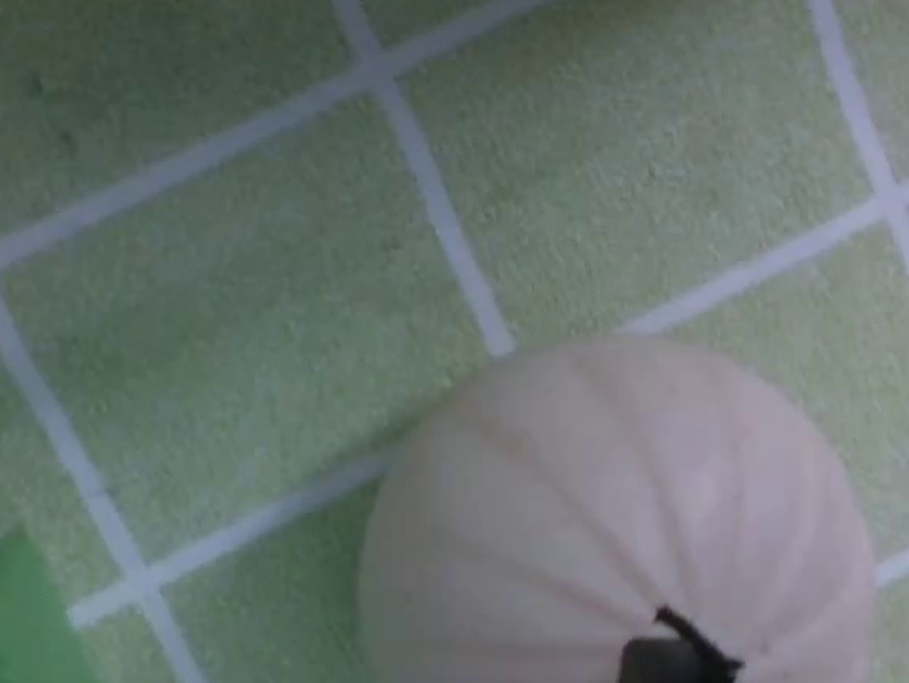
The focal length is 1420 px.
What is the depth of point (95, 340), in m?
0.15
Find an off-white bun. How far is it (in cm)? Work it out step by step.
Pixel: (614, 487)
Edge pixels: (371, 666), (852, 498)
Apparent size = √((852 − 371)² + (666 − 498)²) = 509 px
True size ≈ 5.1 cm
Depth = focal length × true size / apparent size = 1420 × 5.1 / 509 = 14.2 cm
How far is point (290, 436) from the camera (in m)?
0.16
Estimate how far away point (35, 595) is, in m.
0.14
